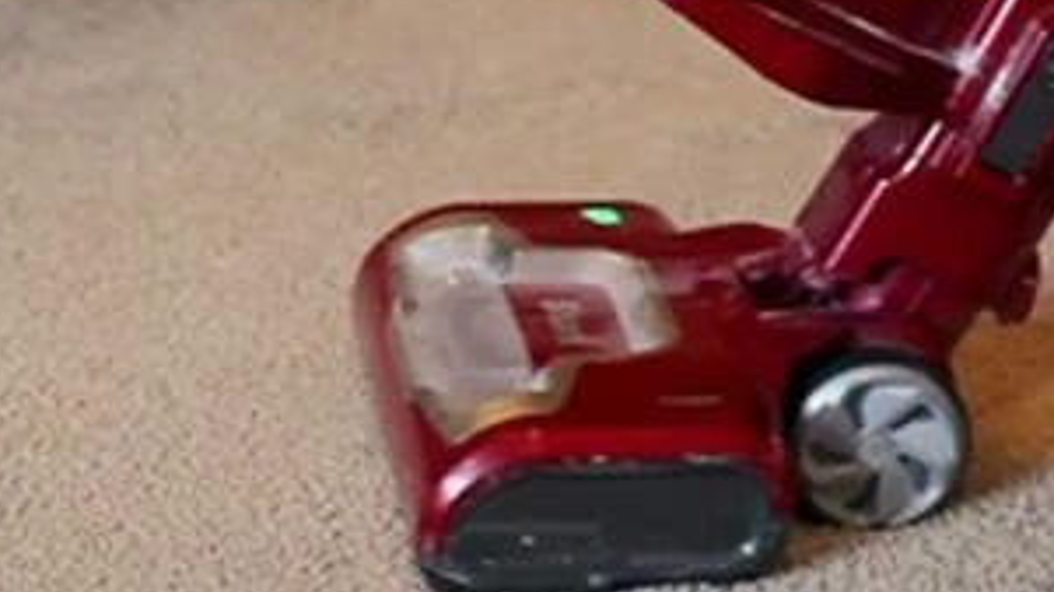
Operator: In terms of depth, which comes first from the camera: the vacuum cleaner base located at (635, 401) or the spot at pixel (674, 120)? Answer in a sentence.
Robot: The vacuum cleaner base located at (635, 401) and the spot at pixel (674, 120) differ in depth, and the closer of them is the vacuum cleaner base located at (635, 401).
Operator: Depth check: is the spot at pixel (351, 194) in front of the spot at pixel (807, 551) from the camera's point of view? Answer yes or no.
Robot: no
Operator: Range to the vacuum wheel located at (877, 443)? Report lengths in meters. Answer in a sentence.
Robot: The picture puts the vacuum wheel located at (877, 443) at a depth of 2.10m.
